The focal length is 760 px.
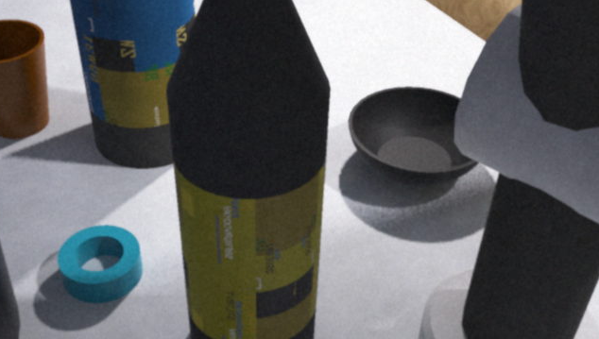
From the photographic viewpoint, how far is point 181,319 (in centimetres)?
48.0

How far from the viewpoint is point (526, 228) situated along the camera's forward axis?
0.357m

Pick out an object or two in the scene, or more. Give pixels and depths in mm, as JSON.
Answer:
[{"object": "cup", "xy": [10, 80], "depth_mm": 574}, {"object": "bowl", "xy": [409, 135], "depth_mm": 628}]

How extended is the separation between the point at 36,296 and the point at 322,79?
0.265 m

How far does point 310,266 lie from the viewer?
40.0 cm

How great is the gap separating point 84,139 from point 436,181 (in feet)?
0.934

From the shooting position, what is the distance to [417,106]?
24.78 inches

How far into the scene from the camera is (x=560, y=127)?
0.312 m

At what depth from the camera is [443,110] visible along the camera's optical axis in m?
0.624

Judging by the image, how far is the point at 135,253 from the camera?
496mm

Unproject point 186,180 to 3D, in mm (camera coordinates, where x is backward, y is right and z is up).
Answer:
(-355, -53, -5)

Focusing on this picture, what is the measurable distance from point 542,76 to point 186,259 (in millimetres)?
202

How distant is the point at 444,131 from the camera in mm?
622

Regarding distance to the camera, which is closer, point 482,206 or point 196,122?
point 196,122

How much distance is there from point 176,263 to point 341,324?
0.396 feet

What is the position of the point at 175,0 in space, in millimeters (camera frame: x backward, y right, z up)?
(-518, -85, 115)
